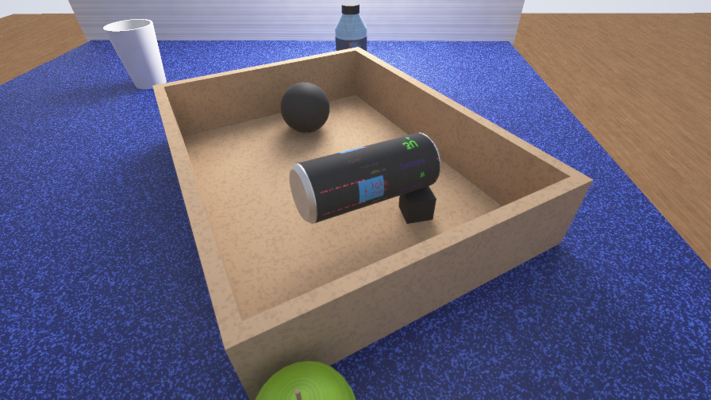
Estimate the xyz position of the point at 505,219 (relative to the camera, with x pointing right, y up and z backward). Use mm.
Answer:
(108, -14, -260)

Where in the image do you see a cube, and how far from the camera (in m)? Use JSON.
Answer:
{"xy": [417, 205], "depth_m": 0.349}

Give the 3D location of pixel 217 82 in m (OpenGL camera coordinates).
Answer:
(-0.185, 0.158, -0.482)

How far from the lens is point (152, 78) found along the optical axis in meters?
0.630

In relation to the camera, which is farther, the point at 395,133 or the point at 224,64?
the point at 224,64

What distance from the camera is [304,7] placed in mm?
797

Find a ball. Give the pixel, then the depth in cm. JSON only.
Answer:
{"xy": [305, 107], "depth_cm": 45.8}

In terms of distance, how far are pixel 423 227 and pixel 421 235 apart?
0.011 meters

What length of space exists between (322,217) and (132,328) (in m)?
0.171

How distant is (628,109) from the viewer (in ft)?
7.624

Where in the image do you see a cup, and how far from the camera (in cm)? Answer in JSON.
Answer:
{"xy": [137, 51], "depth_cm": 59.2}

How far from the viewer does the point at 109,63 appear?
74.3cm

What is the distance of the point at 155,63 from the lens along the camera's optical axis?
623 mm

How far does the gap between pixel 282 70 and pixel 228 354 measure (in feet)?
1.386

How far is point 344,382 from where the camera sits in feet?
0.679

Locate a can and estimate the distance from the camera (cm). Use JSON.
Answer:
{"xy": [363, 176], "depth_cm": 29.9}

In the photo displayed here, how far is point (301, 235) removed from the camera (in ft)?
1.152

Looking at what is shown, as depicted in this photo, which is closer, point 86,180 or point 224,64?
point 86,180

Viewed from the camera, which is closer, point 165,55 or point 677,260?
point 677,260

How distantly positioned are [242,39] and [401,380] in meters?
0.839

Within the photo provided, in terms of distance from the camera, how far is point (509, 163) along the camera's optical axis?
0.352m
